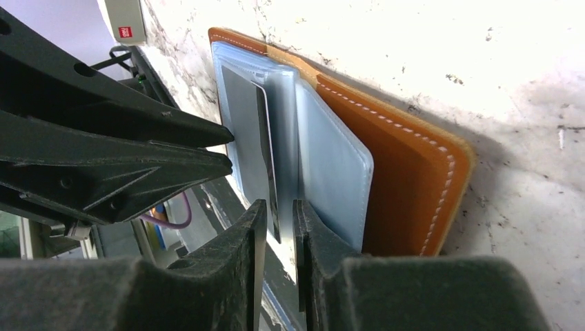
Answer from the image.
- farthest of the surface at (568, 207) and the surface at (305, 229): surface at (305, 229)
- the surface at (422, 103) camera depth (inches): 3.2
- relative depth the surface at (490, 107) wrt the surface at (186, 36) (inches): -6.3
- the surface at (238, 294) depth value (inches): 2.4
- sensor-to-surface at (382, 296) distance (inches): 1.2
